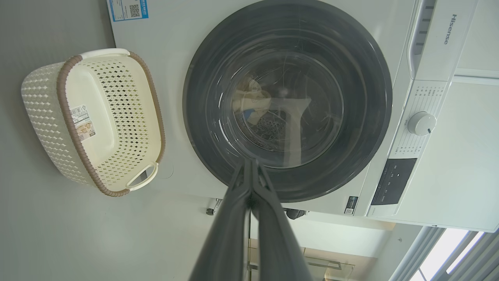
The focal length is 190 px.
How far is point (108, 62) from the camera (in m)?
0.41
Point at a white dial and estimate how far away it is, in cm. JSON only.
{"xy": [421, 123], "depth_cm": 40.2}
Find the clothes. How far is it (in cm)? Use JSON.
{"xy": [249, 98], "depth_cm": 55.1}
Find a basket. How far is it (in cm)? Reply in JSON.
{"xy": [43, 105], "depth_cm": 27.9}
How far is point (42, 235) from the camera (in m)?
0.36
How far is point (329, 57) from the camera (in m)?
0.39
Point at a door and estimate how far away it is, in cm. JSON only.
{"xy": [362, 117], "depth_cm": 41.1}
